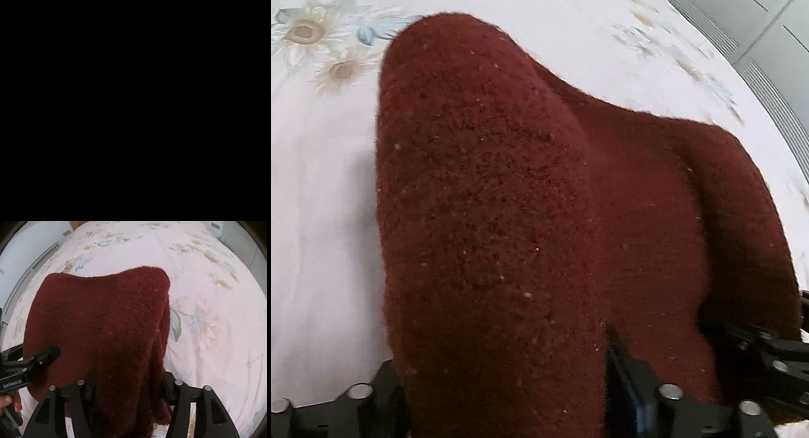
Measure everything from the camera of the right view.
Depth of the dark red knit garment at (533,241) from the viewer?
(1) 7.2 cm
(2) 14.9 cm
1
For the spot at (678,397) and the spot at (325,277), whose distance to the camera is larger?
(1) the spot at (678,397)
(2) the spot at (325,277)
2
Which is further off, the spot at (535,42) or the spot at (385,355)?
(1) the spot at (535,42)
(2) the spot at (385,355)
1
At what distance from the camera does the spot at (329,228) appear?
(1) 6.5 cm
(2) 12.6 cm
2
